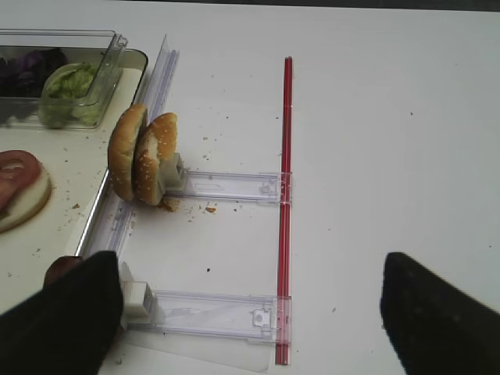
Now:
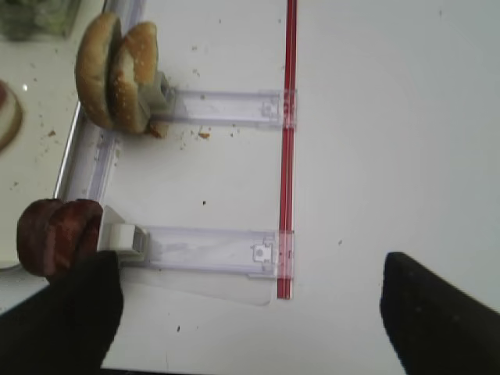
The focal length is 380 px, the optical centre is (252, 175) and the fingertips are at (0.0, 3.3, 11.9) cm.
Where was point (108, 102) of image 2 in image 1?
[132, 176]
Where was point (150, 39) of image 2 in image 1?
[172, 125]
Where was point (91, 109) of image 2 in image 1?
[118, 180]
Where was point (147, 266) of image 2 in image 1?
[152, 329]
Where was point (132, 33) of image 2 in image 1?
[157, 121]
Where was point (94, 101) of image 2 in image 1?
[121, 172]
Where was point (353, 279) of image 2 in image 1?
[348, 345]
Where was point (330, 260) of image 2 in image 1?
[326, 326]
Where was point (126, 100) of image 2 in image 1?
[149, 173]
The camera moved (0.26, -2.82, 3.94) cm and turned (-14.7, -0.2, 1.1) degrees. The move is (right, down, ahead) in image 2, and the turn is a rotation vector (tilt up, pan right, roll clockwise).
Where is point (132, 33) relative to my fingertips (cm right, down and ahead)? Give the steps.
In image 1: (157, 121)
Lens distortion: small
Corrected for the turn = (157, 121) rotated by (14.7, 0.2, -1.1) degrees = (149, 18)
Shift in x = 149 - 132 = 17 px
Pixels from centre = 149 - 252 = -103 px
Depth = (focal length · move right - pixels from centre · move ahead) / shift = (380 · 0.26 - (-103) · 3.94) / 17 = (98.8 - (-405.82)) / 17 = 504.62 / 17 = 29.7 cm
Right of the camera = (x - centre x) · depth / focal length = (132 - 252) · 29.7 / 380 = -9.4 cm
Down from the camera = (y - centre y) · depth / focal length = (33 - 175) · 29.7 / 380 = -11.1 cm
Offset = (right, down, depth) - fingertips = (-9.4, -11.1, 29.7) - (0.0, 3.3, 11.9) = (-9.4, -14.4, 17.8) cm
Between the fingers? no
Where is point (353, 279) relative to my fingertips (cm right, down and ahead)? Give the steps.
In image 1: (348, 345)
Lens distortion: small
Corrected for the turn = (348, 345) rotated by (14.7, 0.2, -1.1) degrees = (344, 236)
Shift in y = 236 - 279 = -43 px
Pixels from centre = 236 - 175 = 61 px
Depth = (focal length · move down - pixels from centre · move ahead) / shift = (380 · (-2.82) - 61 · 3.94) / (-43) = (-1071.6 - 240.34) / (-43) = -1311.94 / (-43) = 30.5 cm
Right of the camera = (x - centre x) · depth / focal length = (353 - 252) · 30.5 / 380 = 8.1 cm
Down from the camera = (y - centre y) · depth / focal length = (279 - 175) · 30.5 / 380 = 8.3 cm
Offset = (right, down, depth) - fingertips = (8.1, 8.3, 30.5) - (0.0, 3.3, 11.9) = (8.1, 5.0, 18.6) cm
Between the fingers? no
